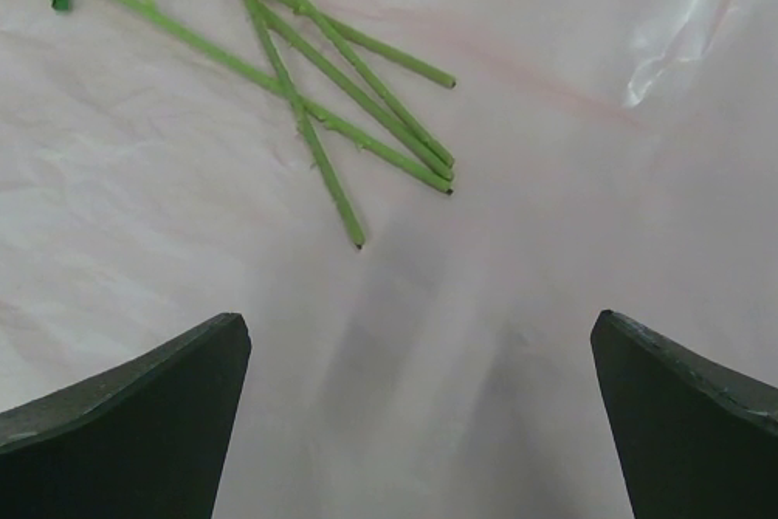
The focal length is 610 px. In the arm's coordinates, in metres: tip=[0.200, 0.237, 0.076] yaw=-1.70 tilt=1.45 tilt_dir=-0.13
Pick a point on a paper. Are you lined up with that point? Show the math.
Paper: pixel (674, 118)
Going straight down, the gripper lands at: (424, 413)
Error right in the picture: about 0.111 m
Error up in the picture: about 0.128 m
Picture right, in the arm's axes = (cos(yaw), sin(yaw)) = (cos(-1.70), sin(-1.70)) = (-0.129, -0.992)
Picture up, in the arm's axes = (-sin(yaw), cos(yaw)) = (0.992, -0.129)
Move = error right * picture right + error up * picture up = 0.111 * (-0.129, -0.992) + 0.128 * (0.992, -0.129) = (0.113, -0.127) m
Goal = tip + move = (0.200, 0.237) + (0.113, -0.127) = (0.313, 0.110) m
Length of the move = sqrt(0.113^2 + (-0.127)^2) = 0.170 m
Lined up (within 0.02 m)? 0.170 >= 0.02, so no
